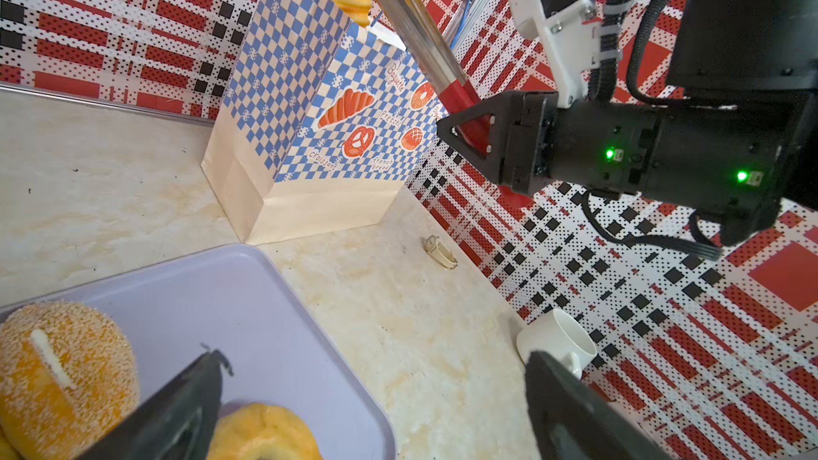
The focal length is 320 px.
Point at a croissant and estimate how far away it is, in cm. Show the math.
Pixel: (353, 102)
Endpoints: (319, 120), (366, 92)
Size in the image = √((366 − 319)² + (120 − 92)²) = 55 px
Real size ≈ 6.0 cm
Distance = focal length × real size / size in the image = 320 × 6.0 / 55 = 34.9 cm
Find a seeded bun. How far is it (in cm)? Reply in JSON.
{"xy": [62, 378], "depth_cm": 18.0}
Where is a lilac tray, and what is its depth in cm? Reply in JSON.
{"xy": [215, 297], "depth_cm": 32.0}
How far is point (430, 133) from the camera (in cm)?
51.3
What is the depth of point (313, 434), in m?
0.28
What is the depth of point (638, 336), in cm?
58.2
